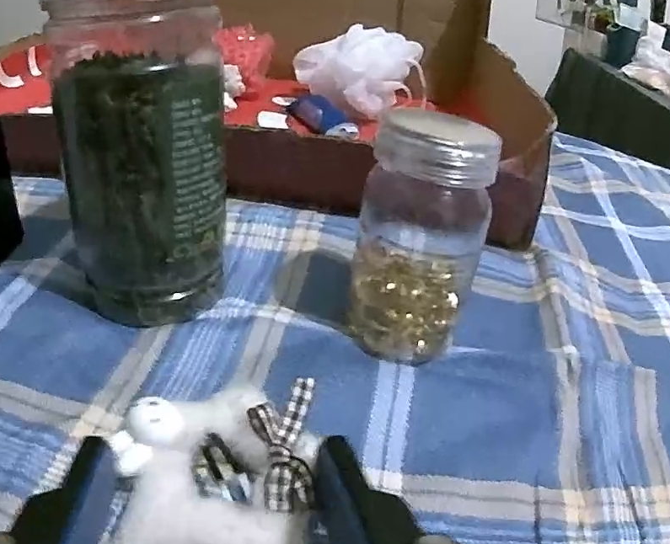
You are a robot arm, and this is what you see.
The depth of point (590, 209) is 0.322 m.
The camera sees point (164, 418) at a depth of 0.125 m.
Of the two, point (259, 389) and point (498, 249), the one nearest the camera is point (259, 389).
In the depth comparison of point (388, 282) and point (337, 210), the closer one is point (388, 282).
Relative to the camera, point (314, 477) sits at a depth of 0.116 m.
